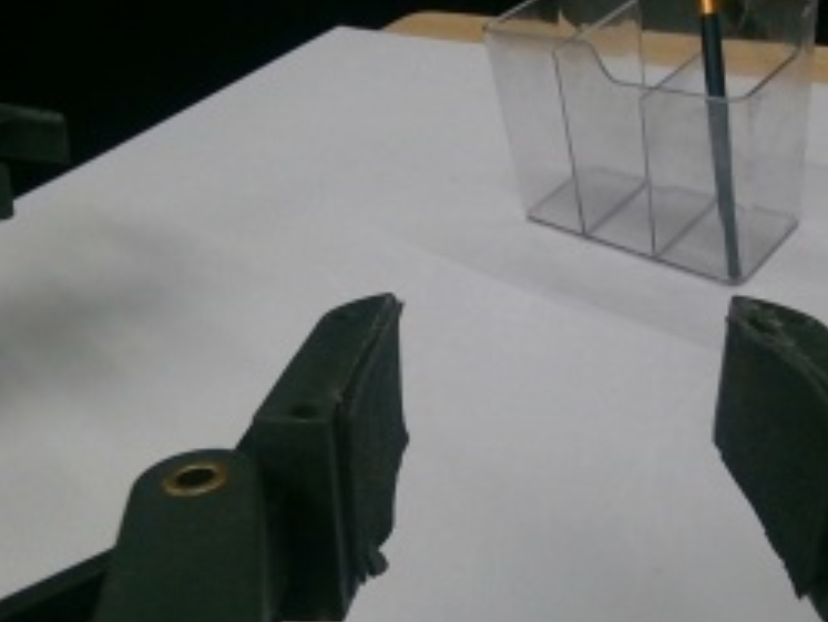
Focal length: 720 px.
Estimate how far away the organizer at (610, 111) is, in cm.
31.9
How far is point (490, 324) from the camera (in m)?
0.327
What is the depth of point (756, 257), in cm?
30.8
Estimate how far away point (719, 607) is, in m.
0.211
